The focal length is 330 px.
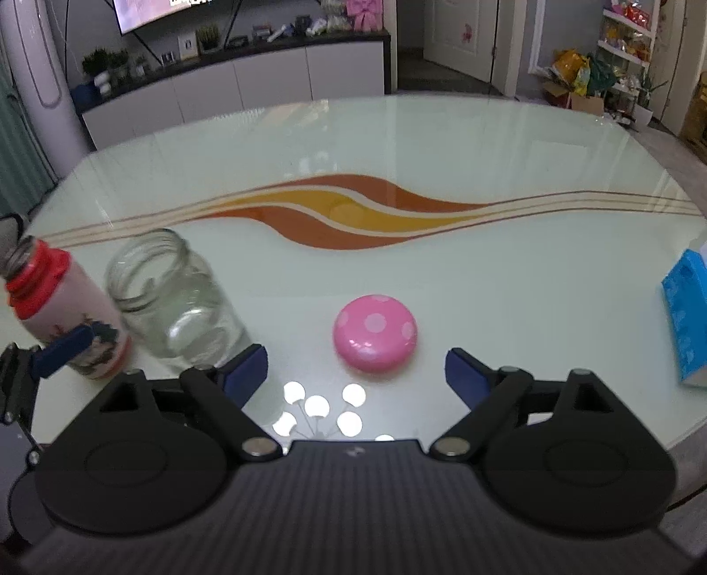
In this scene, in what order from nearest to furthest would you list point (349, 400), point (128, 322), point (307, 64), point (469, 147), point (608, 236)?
point (128, 322), point (349, 400), point (608, 236), point (469, 147), point (307, 64)

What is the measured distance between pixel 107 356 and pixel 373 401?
0.229 meters

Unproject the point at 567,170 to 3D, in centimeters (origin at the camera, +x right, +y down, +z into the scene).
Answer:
(32.0, -16.7, 40.1)

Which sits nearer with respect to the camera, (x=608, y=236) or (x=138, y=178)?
(x=608, y=236)

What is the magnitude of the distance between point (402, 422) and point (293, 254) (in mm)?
189

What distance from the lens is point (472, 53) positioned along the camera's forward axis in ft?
5.756

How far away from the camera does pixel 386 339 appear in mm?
235

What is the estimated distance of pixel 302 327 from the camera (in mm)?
272

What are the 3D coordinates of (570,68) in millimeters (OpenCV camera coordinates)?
(1282, -1271, 1323)

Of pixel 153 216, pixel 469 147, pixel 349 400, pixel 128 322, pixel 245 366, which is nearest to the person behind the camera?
pixel 245 366

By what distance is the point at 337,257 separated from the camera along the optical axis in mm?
315

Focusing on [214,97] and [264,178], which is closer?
[264,178]

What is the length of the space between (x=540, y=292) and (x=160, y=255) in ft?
1.022

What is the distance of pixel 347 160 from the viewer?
0.415m

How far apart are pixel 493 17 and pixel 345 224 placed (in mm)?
2123

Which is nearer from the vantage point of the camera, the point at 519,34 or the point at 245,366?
the point at 245,366

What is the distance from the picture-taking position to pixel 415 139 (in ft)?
1.454

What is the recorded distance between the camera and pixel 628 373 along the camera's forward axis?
0.219 metres

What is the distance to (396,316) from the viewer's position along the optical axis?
243 mm

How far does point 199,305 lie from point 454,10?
254.9cm

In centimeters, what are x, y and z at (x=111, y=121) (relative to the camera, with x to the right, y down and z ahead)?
(-152.2, -99.2, 142.5)

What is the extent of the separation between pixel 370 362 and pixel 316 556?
0.652 feet

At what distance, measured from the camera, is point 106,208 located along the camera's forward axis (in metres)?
0.407
